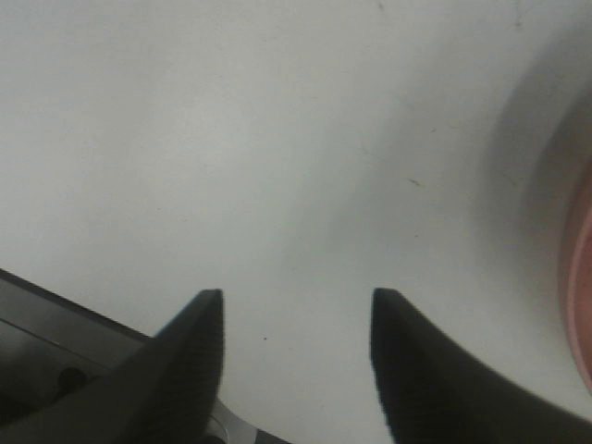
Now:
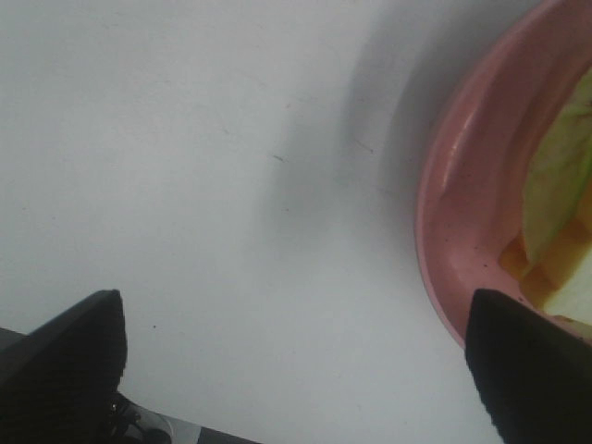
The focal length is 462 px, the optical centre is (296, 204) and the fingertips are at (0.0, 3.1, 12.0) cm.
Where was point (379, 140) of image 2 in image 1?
[524, 174]
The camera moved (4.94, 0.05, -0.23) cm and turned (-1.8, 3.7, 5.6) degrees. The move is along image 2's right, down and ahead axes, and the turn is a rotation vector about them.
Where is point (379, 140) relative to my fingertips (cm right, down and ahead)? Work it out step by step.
Same point in image 1: (524, 174)
Lens distortion: small
Without the rotation = (524, 174) rotated by (1.8, -3.7, -5.6) degrees = (484, 140)
Shift in x = 484 - 379 = 105 px
Pixels from centre = 484 - 296 = 188 px
Depth = (focal length * move right - pixels from centre * move ahead) / shift = (462 * 4.94 - 188 * (-0.23)) / 105 = (2282.28 - (-43.24)) / 105 = 2325.52 / 105 = 22.1 cm
Right of the camera = (x - centre x) * depth / focal length = (379 - 296) * 22.1 / 462 = 4.0 cm
Down from the camera = (y - centre y) * depth / focal length = (140 - 204) * 22.1 / 462 = -3.1 cm
Offset = (right, down, depth) - fingertips = (4.0, -3.1, 22.1) - (0.0, 3.1, 12.0) = (4.0, -6.2, 10.1) cm
Between the fingers? no
